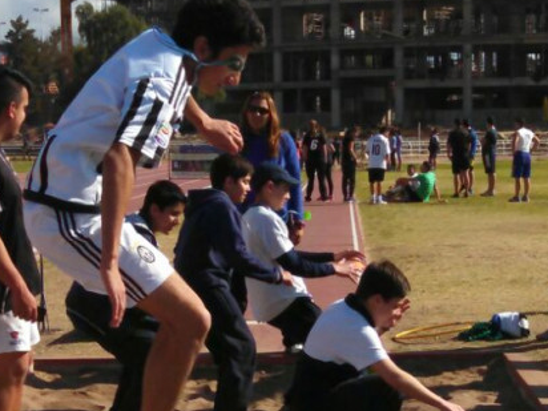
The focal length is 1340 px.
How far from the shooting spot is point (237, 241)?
24.5 feet

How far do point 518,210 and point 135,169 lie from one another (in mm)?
21847

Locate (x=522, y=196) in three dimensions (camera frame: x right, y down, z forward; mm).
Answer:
(5545, -198, 30080)

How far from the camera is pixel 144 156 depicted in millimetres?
4838

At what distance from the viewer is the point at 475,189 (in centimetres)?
3595

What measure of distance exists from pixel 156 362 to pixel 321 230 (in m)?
17.2

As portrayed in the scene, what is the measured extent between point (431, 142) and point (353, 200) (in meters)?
15.4

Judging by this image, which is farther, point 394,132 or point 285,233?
point 394,132

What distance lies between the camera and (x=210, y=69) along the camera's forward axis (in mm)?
5113

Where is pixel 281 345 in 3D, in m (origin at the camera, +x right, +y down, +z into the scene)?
(0.06, 1.06, 10.16)

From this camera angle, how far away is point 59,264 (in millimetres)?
5288

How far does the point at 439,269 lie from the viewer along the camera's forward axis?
49.7 ft

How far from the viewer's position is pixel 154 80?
4821 mm

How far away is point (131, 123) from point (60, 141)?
458 millimetres

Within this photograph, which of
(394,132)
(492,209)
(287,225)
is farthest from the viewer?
(394,132)

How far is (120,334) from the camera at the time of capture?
6.79m

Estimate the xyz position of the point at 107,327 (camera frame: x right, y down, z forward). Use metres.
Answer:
(-0.85, 0.62, 6.76)

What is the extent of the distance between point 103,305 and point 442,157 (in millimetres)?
56952

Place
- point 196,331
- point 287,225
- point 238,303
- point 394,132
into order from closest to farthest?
point 196,331 → point 238,303 → point 287,225 → point 394,132

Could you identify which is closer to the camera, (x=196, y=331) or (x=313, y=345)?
(x=196, y=331)

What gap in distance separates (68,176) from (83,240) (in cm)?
26

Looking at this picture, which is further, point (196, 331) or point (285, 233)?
point (285, 233)

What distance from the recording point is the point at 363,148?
207 ft
